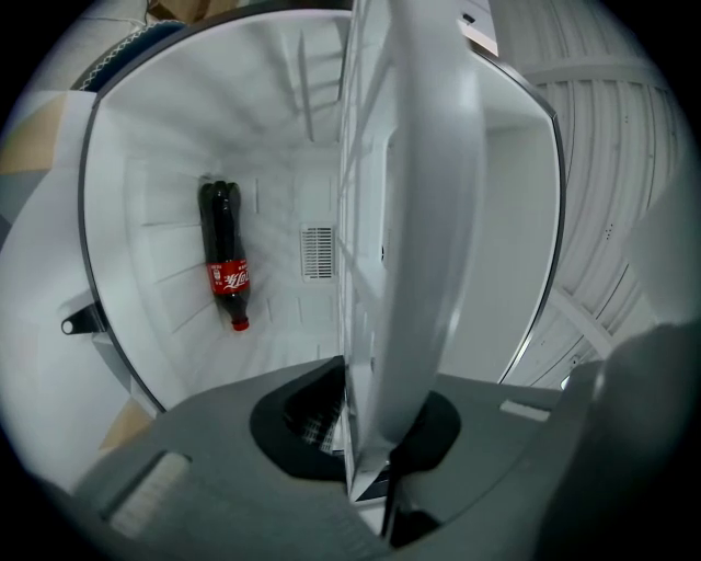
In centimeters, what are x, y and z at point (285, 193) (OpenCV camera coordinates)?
(-10.2, -13.5, 23.9)

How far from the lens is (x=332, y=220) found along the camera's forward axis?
26.5 centimetres

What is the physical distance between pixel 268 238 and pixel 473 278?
0.322 metres

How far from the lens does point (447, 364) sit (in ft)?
0.788

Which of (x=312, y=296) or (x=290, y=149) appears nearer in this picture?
(x=290, y=149)

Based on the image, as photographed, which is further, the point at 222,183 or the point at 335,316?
the point at 335,316

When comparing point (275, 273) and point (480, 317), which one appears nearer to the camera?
point (480, 317)

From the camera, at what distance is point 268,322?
1.007 ft

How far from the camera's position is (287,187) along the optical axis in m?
0.237

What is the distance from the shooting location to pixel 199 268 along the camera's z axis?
195mm

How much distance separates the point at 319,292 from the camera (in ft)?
0.992

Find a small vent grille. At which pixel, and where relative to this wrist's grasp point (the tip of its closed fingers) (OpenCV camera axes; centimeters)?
(319, 253), offset (-5.9, -9.5, 17.1)

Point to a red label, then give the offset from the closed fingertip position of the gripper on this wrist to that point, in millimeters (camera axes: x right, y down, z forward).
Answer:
(229,278), offset (-185, -51, 106)

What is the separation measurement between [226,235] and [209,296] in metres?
0.102

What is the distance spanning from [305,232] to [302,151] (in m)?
0.132

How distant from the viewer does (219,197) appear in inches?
7.24

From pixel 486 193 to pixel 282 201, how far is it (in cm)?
29.3

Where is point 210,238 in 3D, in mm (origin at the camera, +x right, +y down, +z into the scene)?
(-199, -57, 195)

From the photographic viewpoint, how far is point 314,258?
11.11 inches
